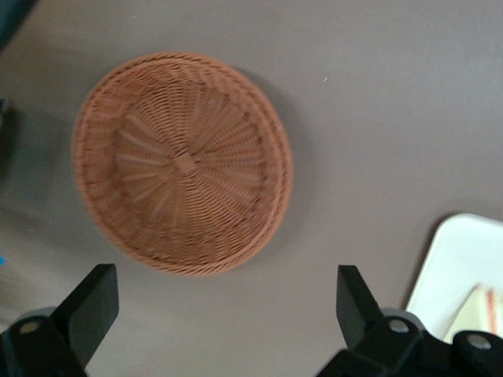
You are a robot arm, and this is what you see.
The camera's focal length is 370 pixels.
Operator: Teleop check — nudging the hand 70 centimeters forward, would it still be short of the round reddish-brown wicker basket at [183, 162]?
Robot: No.
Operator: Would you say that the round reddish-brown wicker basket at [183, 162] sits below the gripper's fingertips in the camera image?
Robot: No.
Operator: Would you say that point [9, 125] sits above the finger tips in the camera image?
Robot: Yes.
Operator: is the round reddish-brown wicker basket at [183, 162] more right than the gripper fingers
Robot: No.
